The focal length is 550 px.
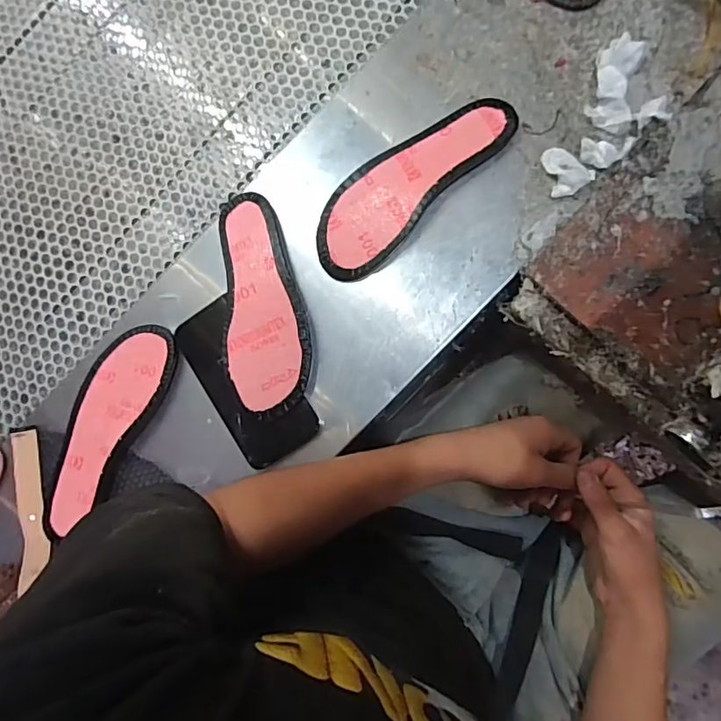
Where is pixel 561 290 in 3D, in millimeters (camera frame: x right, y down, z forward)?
(169, -59, 458)

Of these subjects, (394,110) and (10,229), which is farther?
(10,229)

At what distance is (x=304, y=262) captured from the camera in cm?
51.9

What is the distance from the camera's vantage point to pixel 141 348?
524 mm

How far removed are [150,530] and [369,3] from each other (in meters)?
0.569

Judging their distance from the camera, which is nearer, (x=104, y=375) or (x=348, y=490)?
(x=348, y=490)

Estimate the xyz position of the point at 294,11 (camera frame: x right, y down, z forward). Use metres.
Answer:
(-0.072, -0.379, 0.593)

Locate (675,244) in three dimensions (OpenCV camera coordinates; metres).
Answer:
(0.262, -0.096, 0.453)

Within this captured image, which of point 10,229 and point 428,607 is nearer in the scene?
point 428,607

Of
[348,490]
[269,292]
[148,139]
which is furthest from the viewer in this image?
[148,139]

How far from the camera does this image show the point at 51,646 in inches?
6.84

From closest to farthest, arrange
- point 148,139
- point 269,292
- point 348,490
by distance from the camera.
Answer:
1. point 348,490
2. point 269,292
3. point 148,139

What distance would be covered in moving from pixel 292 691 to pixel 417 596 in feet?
0.970

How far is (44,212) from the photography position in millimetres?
612

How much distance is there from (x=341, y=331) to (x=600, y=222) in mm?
244

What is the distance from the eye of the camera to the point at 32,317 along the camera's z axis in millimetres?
603

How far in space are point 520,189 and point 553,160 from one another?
0.036 m

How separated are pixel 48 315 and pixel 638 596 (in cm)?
64.5

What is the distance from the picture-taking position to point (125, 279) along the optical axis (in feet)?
1.945

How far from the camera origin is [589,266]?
0.458 meters

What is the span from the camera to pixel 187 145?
0.601 metres

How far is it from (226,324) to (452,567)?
1.029ft

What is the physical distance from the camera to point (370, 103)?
530 mm
